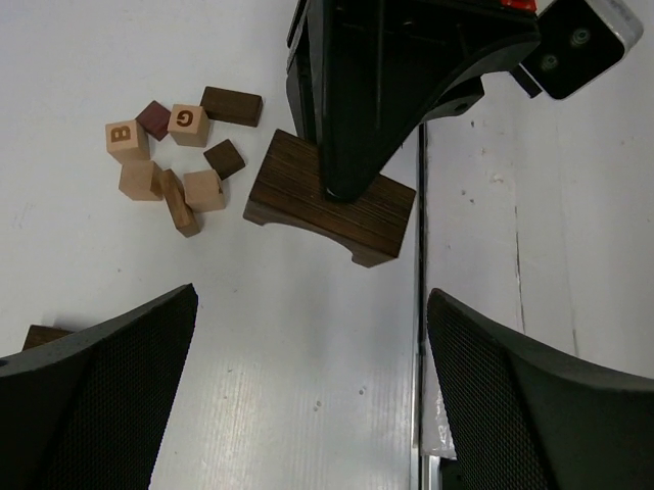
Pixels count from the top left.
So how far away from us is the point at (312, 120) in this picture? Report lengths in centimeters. About 16.5 centimeters.
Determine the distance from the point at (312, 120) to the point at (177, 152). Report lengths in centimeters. About 28.6 centimeters.
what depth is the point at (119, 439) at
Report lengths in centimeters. About 9.6 centimeters.
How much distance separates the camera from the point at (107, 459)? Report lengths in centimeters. About 9.2 centimeters.
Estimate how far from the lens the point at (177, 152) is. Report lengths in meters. About 0.407 meters.
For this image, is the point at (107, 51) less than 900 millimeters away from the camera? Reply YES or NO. YES.
